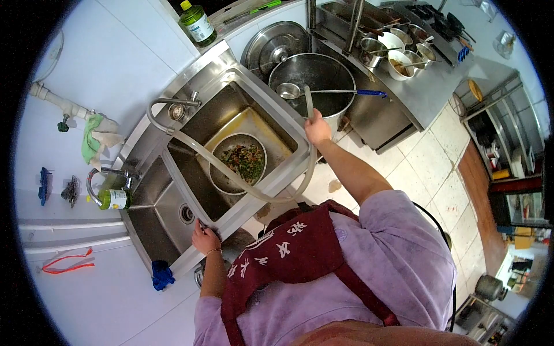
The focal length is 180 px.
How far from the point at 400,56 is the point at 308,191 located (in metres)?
1.143

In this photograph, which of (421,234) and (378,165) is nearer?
(421,234)

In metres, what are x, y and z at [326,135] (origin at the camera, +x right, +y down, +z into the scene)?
(0.119, -0.135, 0.509)

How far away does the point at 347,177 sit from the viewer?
1.349 feet

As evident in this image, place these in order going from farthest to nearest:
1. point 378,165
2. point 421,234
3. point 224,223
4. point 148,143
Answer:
point 378,165 > point 148,143 > point 224,223 > point 421,234

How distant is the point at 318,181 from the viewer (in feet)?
4.448

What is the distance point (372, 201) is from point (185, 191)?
0.613 metres

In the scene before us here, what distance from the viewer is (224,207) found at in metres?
0.831

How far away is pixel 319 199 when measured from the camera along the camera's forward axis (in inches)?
56.10

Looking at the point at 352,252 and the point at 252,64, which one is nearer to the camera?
the point at 352,252

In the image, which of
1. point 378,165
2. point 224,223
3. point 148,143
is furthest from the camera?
point 378,165

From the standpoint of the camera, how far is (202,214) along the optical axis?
57.8 centimetres

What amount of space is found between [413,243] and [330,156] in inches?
13.17

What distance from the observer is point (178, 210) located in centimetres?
86.2

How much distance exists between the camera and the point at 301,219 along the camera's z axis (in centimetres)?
31.0

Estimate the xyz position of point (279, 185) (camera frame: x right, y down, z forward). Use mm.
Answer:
(-23, 16, 563)

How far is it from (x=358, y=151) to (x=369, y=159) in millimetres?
128

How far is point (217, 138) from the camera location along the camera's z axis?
0.832m

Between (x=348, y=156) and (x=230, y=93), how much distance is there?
57.5 cm

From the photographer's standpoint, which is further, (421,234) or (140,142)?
(140,142)

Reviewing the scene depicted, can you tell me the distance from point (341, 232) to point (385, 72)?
84.3 cm

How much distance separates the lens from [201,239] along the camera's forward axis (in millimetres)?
533

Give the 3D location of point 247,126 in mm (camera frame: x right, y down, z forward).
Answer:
(-198, -269, 845)
